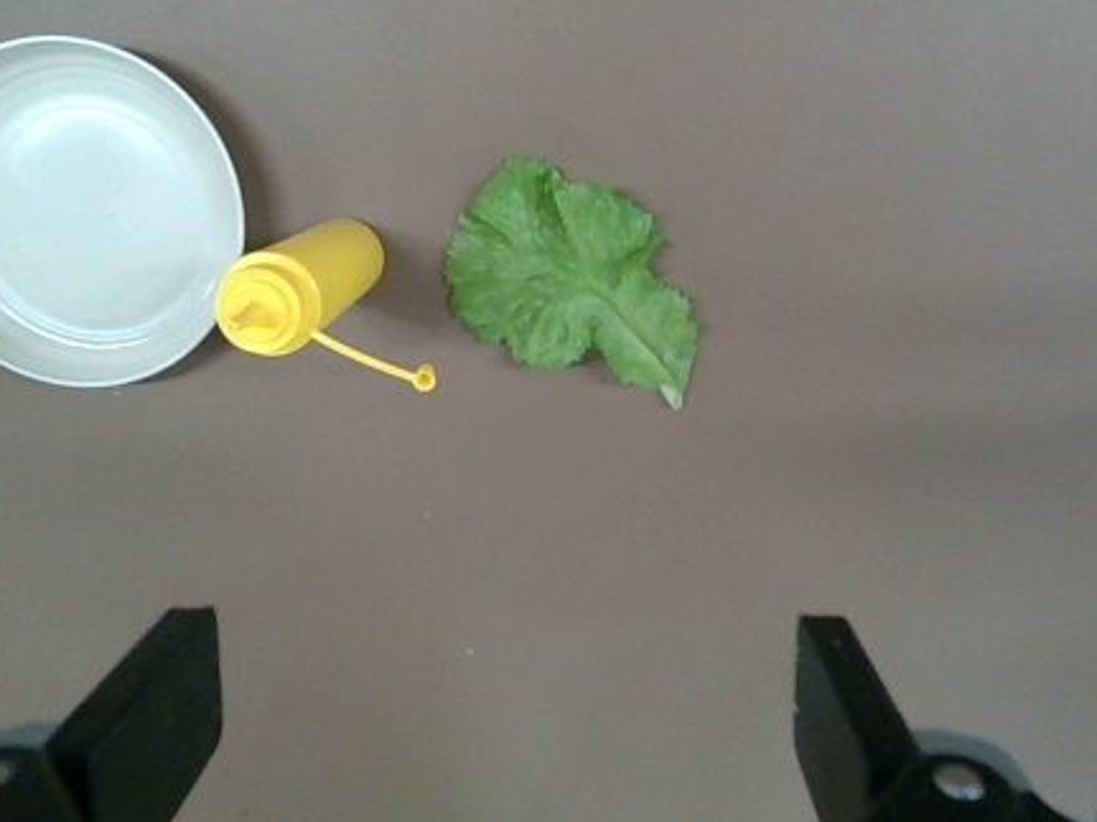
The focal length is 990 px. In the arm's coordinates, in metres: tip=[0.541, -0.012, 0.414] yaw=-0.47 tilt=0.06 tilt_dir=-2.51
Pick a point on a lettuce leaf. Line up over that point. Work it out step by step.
Lettuce leaf: at (551, 276)
Going straight down, the gripper lands at: (574, 265)
Error right in the image ≈ -0.013 m
Error up in the image ≈ -0.005 m
Image right, in the arm's axes = (cos(yaw), sin(yaw)) = (cos(-0.47), sin(-0.47)) = (0.892, -0.453)
Image up, in the arm's axes = (-sin(yaw), cos(yaw)) = (0.453, 0.892)
Move = error right × image right + error up × image up = -0.013 × (0.892, -0.453) + (-0.005) × (0.453, 0.892) = (-0.014, 0.001) m
Goal = tip + move = (0.541, -0.012) + (-0.014, 0.001) = (0.527, -0.011) m
Distance to move = √((-0.014)² + 0.001²) = 0.014 m
Already lined up (within 0.02 m)? 0.014 < 0.02, so yes
